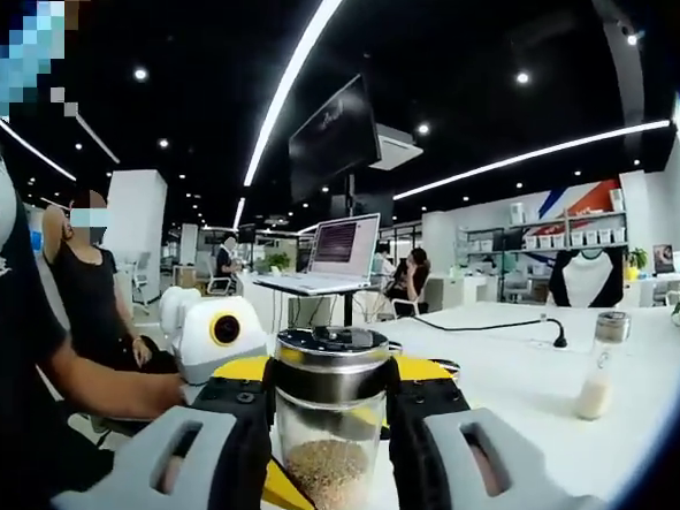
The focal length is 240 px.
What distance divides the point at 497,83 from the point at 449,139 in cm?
146.3

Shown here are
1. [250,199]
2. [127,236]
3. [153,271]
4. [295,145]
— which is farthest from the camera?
[250,199]

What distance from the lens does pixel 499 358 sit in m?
0.370

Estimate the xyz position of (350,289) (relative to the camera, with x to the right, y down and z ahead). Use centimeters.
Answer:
(3.2, 10.5, 73.7)

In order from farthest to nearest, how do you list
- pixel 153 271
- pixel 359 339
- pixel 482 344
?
pixel 153 271
pixel 482 344
pixel 359 339

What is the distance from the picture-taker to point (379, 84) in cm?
231.8

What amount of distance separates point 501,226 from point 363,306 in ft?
13.176

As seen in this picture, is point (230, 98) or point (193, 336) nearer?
point (193, 336)

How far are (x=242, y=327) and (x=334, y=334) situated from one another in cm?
9.5

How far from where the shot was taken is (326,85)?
238.9cm

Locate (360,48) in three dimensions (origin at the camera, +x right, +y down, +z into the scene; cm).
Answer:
(23.1, -206.0, 178.2)

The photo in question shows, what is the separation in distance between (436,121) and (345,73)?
1.503 meters

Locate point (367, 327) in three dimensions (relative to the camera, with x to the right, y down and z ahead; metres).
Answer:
(0.082, 0.214, 0.693)

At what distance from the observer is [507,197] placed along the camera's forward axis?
4258mm

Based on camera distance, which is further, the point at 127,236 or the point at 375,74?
the point at 127,236

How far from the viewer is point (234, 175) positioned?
4.671 m

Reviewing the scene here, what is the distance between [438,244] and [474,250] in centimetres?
87.4

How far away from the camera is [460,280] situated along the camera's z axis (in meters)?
3.135

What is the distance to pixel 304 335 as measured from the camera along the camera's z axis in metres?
0.106

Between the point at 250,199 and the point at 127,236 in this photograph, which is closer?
the point at 127,236

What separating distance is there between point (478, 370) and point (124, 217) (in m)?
5.062

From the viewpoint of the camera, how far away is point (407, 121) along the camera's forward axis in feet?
9.790

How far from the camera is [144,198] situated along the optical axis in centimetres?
334.1
